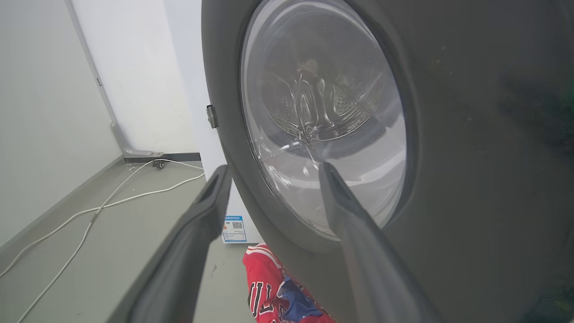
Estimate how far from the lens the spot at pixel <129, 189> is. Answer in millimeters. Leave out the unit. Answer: 1039
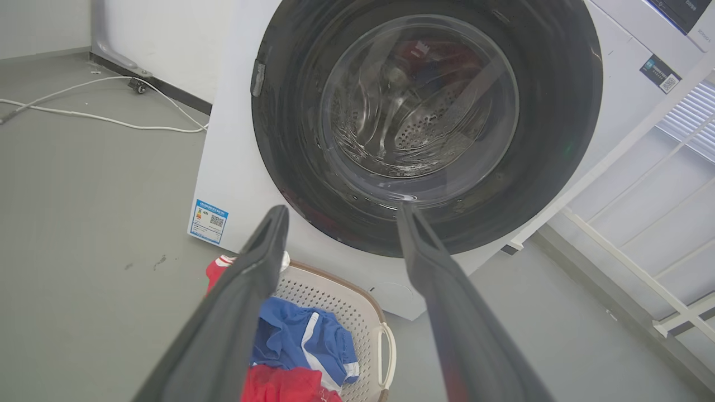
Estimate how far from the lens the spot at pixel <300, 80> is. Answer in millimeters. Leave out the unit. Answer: 398
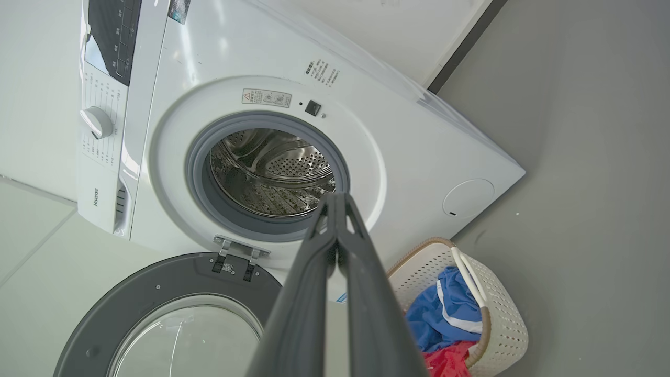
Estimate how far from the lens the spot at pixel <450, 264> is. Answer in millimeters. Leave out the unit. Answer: 586
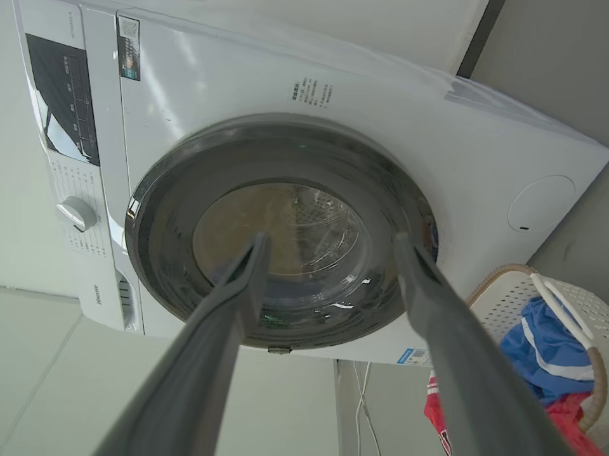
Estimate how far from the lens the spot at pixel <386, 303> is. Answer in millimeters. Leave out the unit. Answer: 565
